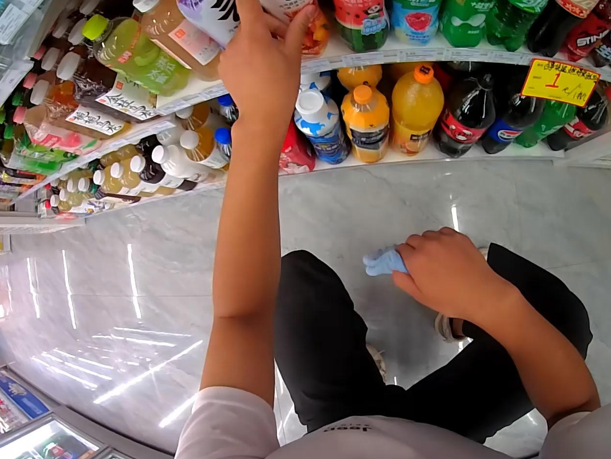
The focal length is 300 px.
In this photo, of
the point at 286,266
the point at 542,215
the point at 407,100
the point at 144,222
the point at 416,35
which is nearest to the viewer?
the point at 416,35

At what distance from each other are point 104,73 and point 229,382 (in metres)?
0.434

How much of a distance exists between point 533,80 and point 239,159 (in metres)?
0.429

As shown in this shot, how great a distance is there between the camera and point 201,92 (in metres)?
0.381

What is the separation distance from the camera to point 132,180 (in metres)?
0.698

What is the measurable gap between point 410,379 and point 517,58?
829 mm

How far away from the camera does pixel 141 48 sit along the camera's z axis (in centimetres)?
27.6

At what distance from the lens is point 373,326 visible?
813mm

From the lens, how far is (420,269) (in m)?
0.312

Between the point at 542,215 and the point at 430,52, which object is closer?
the point at 430,52

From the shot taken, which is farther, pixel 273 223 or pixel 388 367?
pixel 388 367

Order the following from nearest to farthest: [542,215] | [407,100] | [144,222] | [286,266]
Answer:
[407,100], [286,266], [542,215], [144,222]

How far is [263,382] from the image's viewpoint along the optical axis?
288 millimetres

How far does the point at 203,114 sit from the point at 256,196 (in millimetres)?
448

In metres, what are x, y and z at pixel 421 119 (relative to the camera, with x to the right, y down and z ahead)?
(0.213, -0.207, 0.501)

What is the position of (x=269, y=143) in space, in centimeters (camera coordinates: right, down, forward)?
(-3.5, -8.4, 28.3)

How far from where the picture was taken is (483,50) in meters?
0.290

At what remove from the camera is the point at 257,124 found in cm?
27.3

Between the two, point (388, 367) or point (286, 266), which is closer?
point (286, 266)

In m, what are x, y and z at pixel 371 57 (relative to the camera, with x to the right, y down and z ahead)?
(0.083, -0.223, 0.333)

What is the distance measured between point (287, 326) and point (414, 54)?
47.0 centimetres

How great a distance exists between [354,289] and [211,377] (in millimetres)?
613

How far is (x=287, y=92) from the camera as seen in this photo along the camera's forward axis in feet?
0.862
